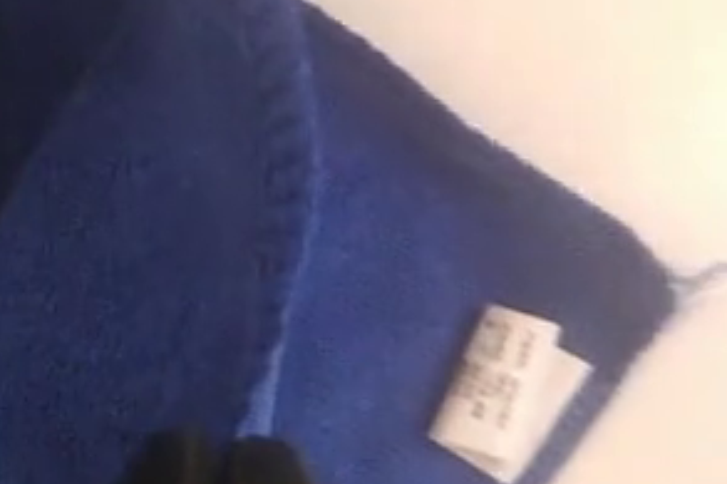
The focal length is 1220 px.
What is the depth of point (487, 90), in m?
0.218
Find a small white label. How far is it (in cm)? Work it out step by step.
Position in the image: (517, 383)
Endpoints: (475, 465), (547, 321)
Span in pixels = sqrt((547 - 475)**2 + (465 - 321)**2) = 161 px
Physical span ~ 2.8 cm
Distance = focal length * physical span / span in pixels = 1220 * 2.8 / 161 = 21.2 cm
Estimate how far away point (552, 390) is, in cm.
21.2
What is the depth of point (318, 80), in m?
0.214
